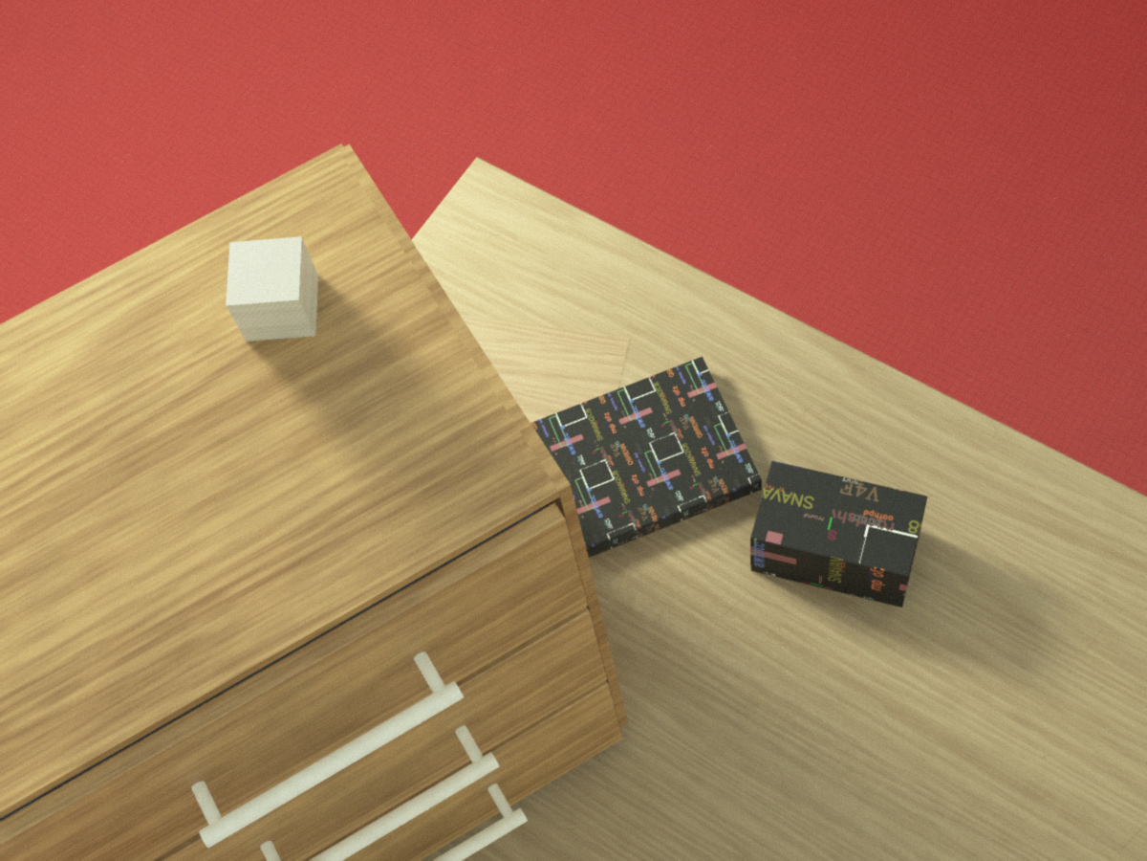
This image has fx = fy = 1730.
Operator: Guess how far the block near (272, 289) is from the lens.
[a] 1.7m [b] 0.3m [c] 1.0m [d] 0.6m
Robot: [c] 1.0m
Operator: Could you estimate how far the box near (836, 533) is from the camera?
[a] 1.3m [b] 2.4m
Robot: [a] 1.3m
Operator: What's the camera's distance to the book near (649, 455)?
[a] 5.3m [b] 1.4m [c] 2.8m
Robot: [b] 1.4m
Operator: Could you tell me whether the box near (836, 533) would fit into a gap 0.063m wide?
[a] Yes [b] No
Robot: [b] No
